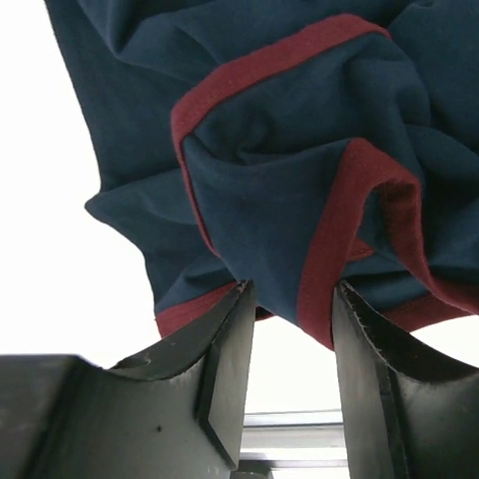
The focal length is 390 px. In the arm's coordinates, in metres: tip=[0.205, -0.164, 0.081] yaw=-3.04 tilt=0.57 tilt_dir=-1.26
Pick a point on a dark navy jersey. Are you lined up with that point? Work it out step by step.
Dark navy jersey: pixel (391, 147)
Spot straight below the gripper: (292, 290)
Offset right in the image ~ 0.032 m
Offset up in the image ~ 0.055 m
Image right, in the arm's axes = (cos(yaw), sin(yaw)) = (cos(-3.04), sin(-3.04)) = (-0.995, -0.101)
Image up, in the arm's axes = (-sin(yaw), cos(yaw)) = (0.101, -0.995)
Move = offset right * image right + offset up * image up = 0.032 * (-0.995, -0.101) + 0.055 * (0.101, -0.995) = (-0.026, -0.058) m
Goal = tip + move = (0.205, -0.164) + (-0.026, -0.058) = (0.179, -0.222) m
Distance to move = sqrt((-0.026)**2 + (-0.058)**2) = 0.064 m
Lined up (within 0.02 m)? 0.064 >= 0.02, so no
